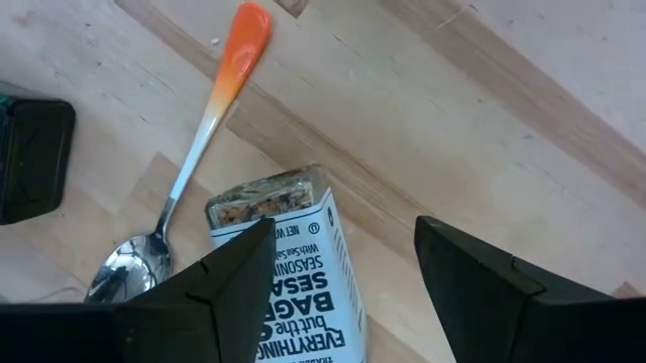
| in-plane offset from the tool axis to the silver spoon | Left by 0.098 metres, then down by 0.038 metres |
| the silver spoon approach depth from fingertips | 0.033 metres |
